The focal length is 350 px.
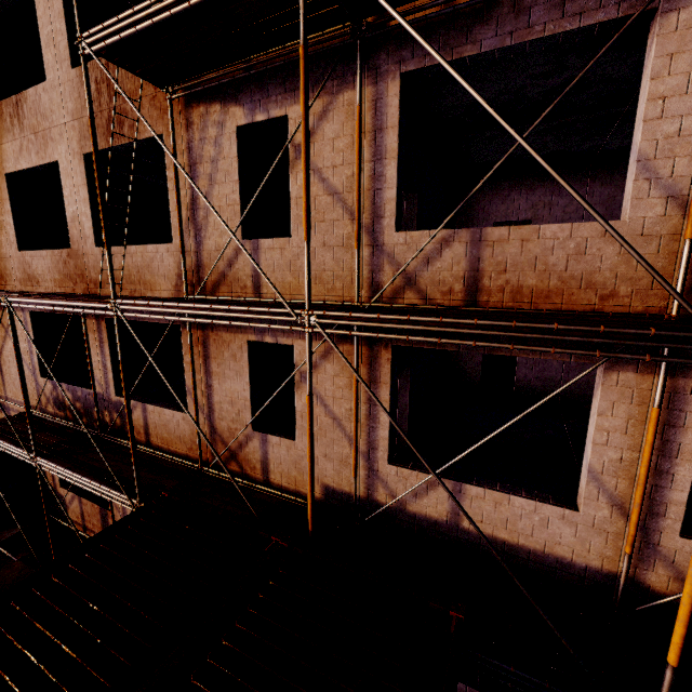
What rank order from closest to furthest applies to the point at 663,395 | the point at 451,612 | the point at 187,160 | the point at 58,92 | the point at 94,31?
the point at 451,612 → the point at 663,395 → the point at 94,31 → the point at 187,160 → the point at 58,92

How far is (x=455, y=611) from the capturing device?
150 inches

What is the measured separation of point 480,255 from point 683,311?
2.42 m

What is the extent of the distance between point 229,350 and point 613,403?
22.0ft

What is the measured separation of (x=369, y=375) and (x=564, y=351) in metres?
3.34

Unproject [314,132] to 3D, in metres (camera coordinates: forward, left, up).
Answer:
(5.74, 0.53, 3.54)

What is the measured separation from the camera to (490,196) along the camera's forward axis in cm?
1180

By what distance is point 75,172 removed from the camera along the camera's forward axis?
8688 mm

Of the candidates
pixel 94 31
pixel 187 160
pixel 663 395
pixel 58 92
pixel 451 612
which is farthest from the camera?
pixel 58 92

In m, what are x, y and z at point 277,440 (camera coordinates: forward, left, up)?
(7.30, 1.45, -2.00)

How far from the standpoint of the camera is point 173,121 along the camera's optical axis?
674cm

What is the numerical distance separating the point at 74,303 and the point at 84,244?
3.44m

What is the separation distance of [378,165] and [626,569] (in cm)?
666

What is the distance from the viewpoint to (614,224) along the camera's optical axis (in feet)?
13.9

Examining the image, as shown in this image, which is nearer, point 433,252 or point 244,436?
point 433,252

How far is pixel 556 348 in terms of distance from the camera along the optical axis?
3.23 metres

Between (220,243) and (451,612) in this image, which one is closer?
(451,612)

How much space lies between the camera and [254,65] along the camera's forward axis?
5754mm

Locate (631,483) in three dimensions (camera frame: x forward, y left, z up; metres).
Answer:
(4.64, -3.84, -1.85)

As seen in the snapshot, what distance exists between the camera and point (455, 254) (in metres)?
5.11

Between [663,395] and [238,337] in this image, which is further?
[238,337]

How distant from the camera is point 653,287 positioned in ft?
13.8

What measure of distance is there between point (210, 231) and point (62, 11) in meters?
6.47
